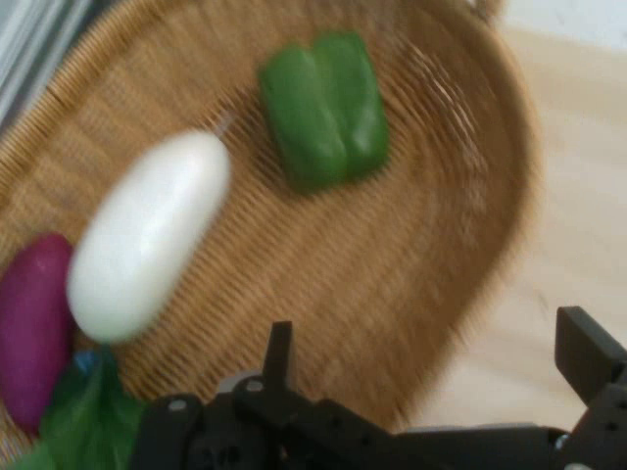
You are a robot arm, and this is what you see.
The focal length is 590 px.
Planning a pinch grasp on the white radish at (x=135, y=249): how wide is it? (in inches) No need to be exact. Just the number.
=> 2
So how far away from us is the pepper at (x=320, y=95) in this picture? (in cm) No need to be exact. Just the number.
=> 32
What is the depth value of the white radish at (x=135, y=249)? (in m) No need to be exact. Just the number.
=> 0.31
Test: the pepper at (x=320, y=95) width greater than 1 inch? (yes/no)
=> yes
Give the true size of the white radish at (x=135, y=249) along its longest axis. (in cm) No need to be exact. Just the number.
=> 13
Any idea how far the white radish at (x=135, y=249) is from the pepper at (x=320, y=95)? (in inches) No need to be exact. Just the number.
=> 5
